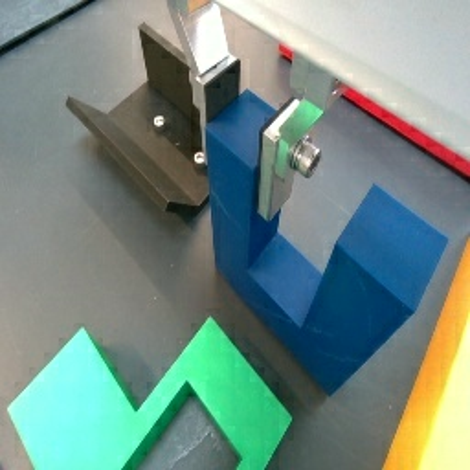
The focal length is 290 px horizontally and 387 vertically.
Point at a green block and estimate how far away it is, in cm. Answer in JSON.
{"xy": [78, 414], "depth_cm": 14.7}
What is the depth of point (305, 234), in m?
0.228
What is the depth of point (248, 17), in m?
0.082
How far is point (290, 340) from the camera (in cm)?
17.9
